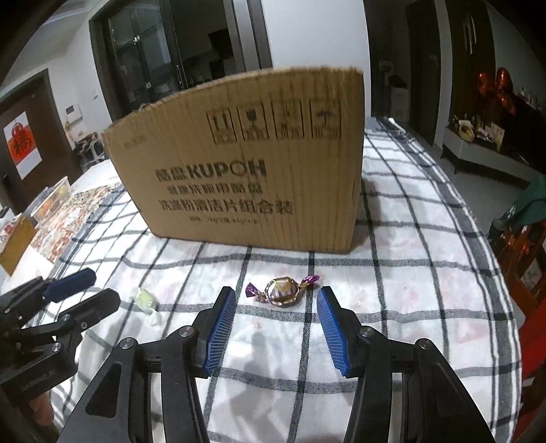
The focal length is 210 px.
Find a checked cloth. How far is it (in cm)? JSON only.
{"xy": [421, 273], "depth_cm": 15.7}
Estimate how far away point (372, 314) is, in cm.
14.2
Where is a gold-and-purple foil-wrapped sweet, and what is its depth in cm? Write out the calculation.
Pixel: (283, 291)
Edge pixels: (281, 277), (283, 305)
Span in pixels = √((283 - 281)² + (305 - 277)²) = 28 px
True span ≈ 2.2 cm
Distance from the camera = focal length · true span / span in pixels = 210 · 2.2 / 28 = 16.5 cm
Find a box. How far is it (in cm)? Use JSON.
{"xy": [255, 159], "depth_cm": 13.2}
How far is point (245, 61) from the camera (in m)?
1.109
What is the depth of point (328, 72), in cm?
8.3
